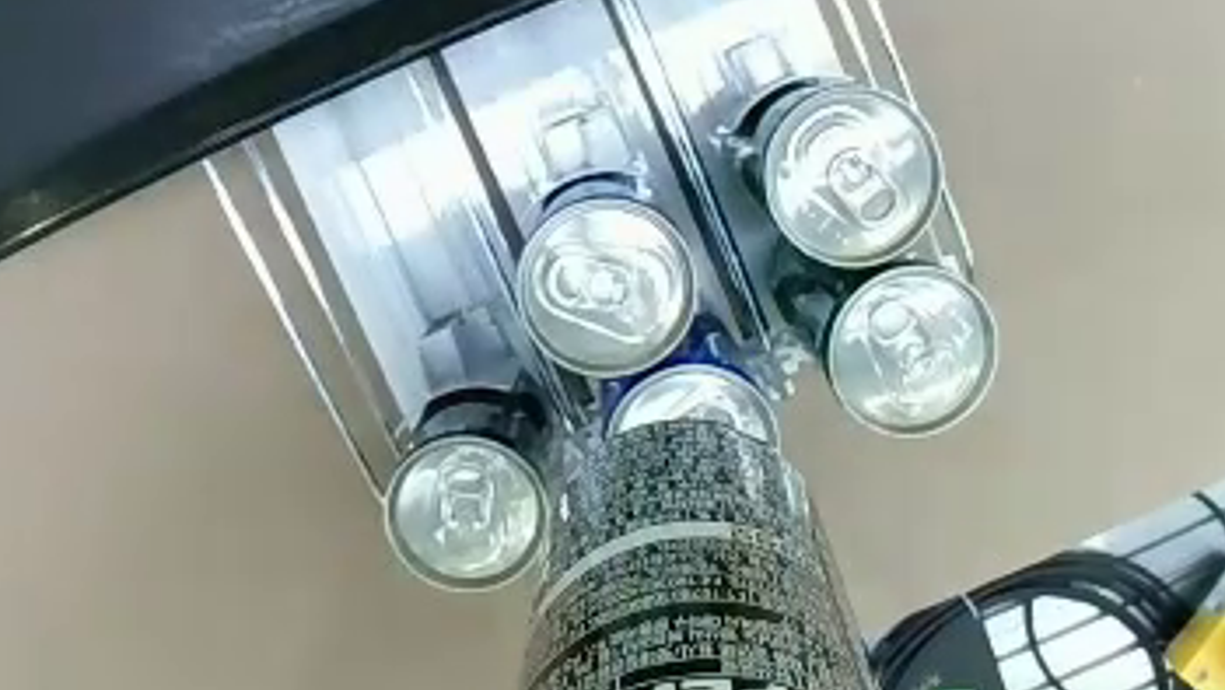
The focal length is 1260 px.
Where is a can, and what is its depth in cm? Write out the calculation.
Position in the image: (603, 271)
Opposite edges: (539, 346), (667, 217)
Apparent span = √((667 − 539)² + (346 − 217)²) = 182 px
Real span ≈ 5.2 cm
Distance = focal length × real span / apparent span = 1260 × 5.2 / 182 = 36.0 cm
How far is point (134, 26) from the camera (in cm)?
44.4
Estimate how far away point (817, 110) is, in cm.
34.6
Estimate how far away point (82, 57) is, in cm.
44.7
